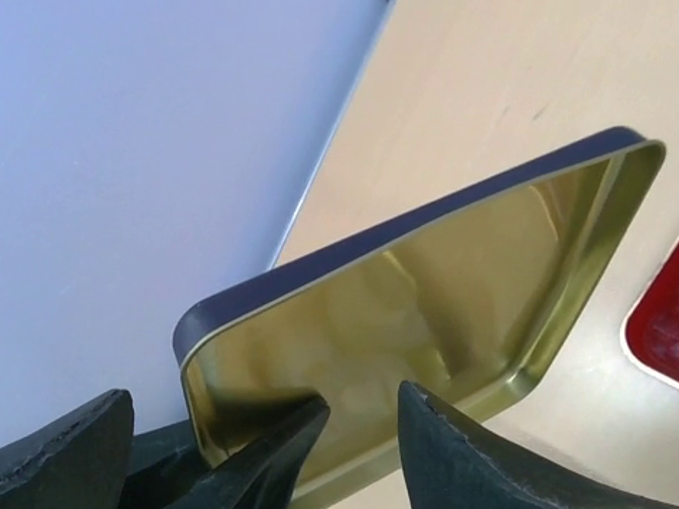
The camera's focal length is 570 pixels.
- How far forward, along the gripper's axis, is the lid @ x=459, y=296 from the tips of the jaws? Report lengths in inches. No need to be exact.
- That'd be 3 inches.
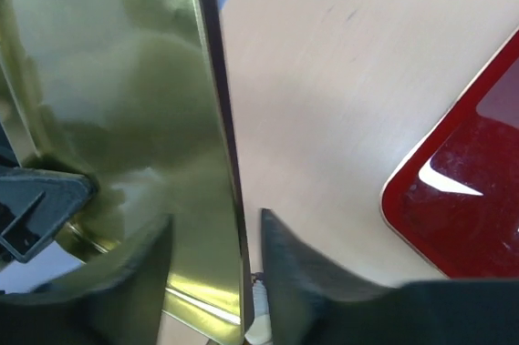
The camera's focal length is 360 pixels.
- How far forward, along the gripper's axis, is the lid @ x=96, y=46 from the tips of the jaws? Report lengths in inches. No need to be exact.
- That'd be 3 inches.
